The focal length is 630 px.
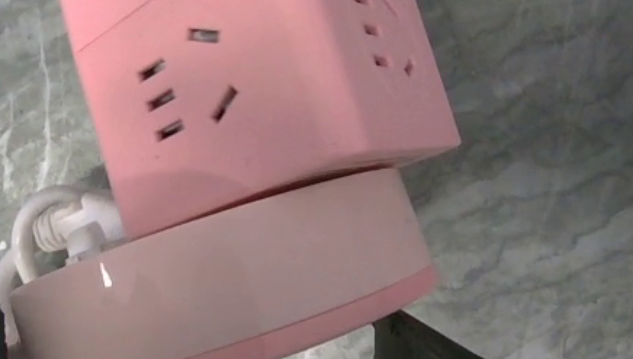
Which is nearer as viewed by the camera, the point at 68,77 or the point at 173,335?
the point at 173,335

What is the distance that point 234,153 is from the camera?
0.390 ft

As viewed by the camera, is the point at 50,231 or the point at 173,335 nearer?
the point at 173,335

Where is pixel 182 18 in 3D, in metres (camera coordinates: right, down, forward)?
(-0.027, -0.031, 0.124)

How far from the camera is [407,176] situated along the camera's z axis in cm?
19.9

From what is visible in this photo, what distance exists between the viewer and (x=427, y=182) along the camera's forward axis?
0.651 feet

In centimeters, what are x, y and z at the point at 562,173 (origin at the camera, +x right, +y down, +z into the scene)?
(6.9, -0.1, 19.4)

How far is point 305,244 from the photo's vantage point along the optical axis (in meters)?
0.117

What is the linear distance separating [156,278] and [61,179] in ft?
0.379

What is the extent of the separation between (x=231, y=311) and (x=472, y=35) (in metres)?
0.115

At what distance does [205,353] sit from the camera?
0.367 ft

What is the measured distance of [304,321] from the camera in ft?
0.375

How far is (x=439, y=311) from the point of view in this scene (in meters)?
0.207

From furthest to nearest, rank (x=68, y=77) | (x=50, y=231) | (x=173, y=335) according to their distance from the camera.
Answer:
(x=68, y=77) > (x=50, y=231) > (x=173, y=335)

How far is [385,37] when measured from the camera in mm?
133

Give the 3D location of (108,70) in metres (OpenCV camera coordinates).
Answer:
(-0.044, -0.023, 0.131)

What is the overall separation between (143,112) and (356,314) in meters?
0.059

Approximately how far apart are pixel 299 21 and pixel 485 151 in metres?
0.097

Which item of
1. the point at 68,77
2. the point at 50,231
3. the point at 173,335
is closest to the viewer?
the point at 173,335

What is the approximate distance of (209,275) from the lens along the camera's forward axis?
4.43 inches

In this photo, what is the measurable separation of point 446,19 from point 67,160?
128mm

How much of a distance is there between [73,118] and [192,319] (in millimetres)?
120

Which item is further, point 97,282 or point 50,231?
point 50,231
